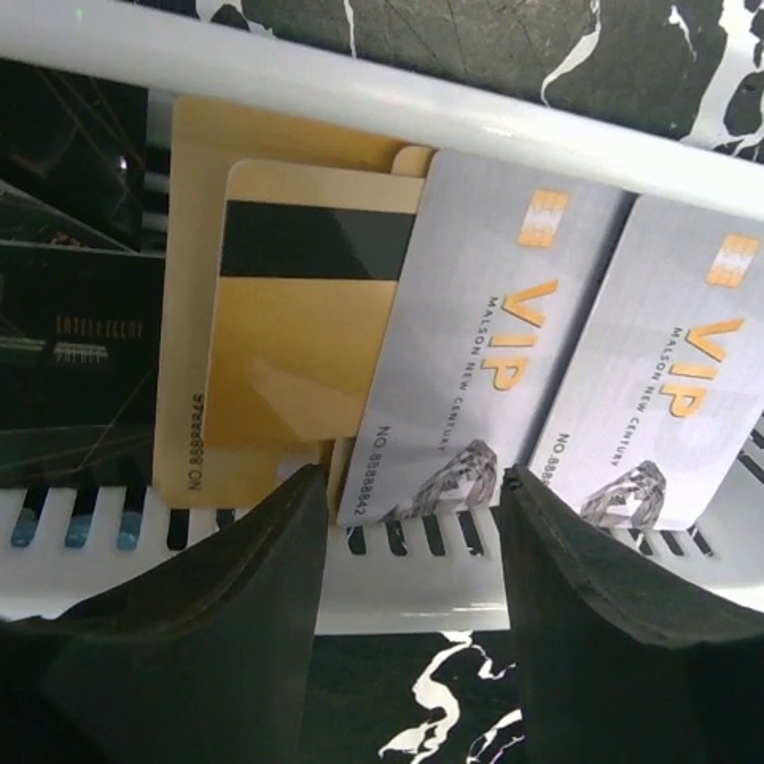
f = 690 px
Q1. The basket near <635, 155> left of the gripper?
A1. No

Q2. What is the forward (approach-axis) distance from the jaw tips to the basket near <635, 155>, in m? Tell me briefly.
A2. Along the tool axis, the basket near <635, 155> sits beyond the tool tip by 0.010 m.

